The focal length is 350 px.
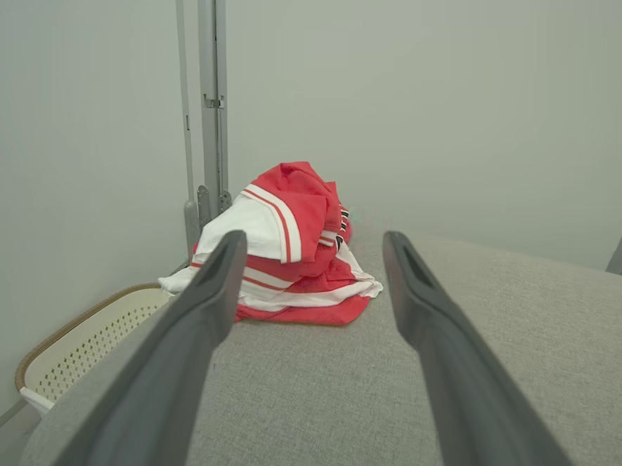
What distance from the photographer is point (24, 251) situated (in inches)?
19.91

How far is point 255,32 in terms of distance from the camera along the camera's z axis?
797mm

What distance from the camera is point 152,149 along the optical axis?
72.6 cm

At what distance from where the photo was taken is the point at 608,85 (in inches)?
24.55

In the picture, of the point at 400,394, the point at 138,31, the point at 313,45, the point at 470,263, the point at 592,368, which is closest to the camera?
the point at 400,394

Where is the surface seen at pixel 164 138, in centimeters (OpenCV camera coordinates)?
(-33.0, -21.4, 75.8)

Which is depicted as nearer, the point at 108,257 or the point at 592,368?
the point at 592,368

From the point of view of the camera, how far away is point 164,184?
79.2cm

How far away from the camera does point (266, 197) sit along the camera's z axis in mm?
362

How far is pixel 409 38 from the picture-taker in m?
0.702

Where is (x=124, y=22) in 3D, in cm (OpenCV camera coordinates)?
(-33.5, -38.0, 58.8)

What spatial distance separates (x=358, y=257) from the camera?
1.477 ft

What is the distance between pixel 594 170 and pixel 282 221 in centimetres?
71.1

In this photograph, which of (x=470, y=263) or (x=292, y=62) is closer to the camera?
(x=470, y=263)

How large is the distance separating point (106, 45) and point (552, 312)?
2.488 ft

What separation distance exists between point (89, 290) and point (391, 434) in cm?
62.6

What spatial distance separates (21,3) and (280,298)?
0.522 meters

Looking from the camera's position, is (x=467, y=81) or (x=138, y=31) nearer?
(x=138, y=31)

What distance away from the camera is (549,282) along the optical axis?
1.405ft

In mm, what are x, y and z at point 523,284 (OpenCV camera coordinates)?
(256, 62, 417)

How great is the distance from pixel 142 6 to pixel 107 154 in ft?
0.947

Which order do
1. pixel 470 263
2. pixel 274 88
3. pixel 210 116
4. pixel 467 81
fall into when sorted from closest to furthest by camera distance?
1. pixel 470 263
2. pixel 467 81
3. pixel 274 88
4. pixel 210 116

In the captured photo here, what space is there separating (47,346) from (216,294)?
68.1cm
